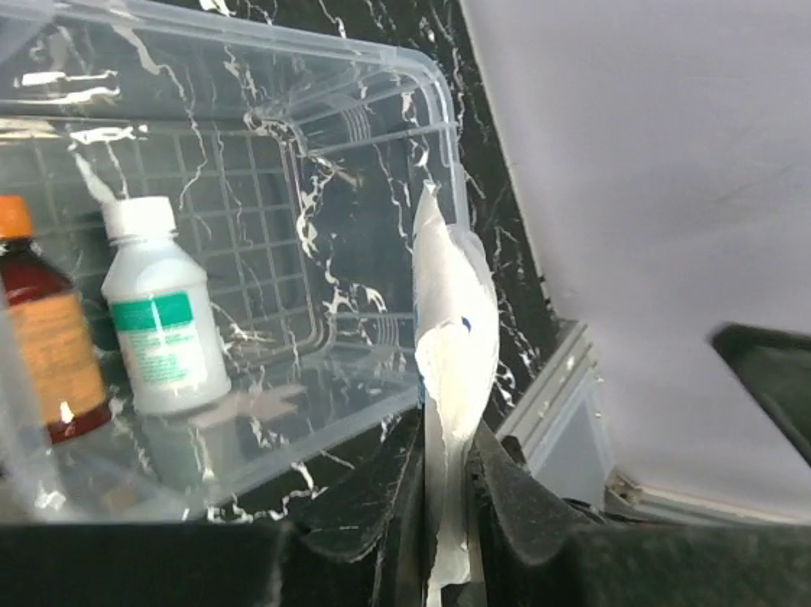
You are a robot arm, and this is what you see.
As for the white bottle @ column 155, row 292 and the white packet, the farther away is the white bottle.
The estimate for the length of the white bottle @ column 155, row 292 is 10.0 cm.
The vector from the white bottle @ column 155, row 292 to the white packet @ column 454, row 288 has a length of 18.4 cm.
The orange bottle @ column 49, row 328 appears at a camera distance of 22.3 cm.
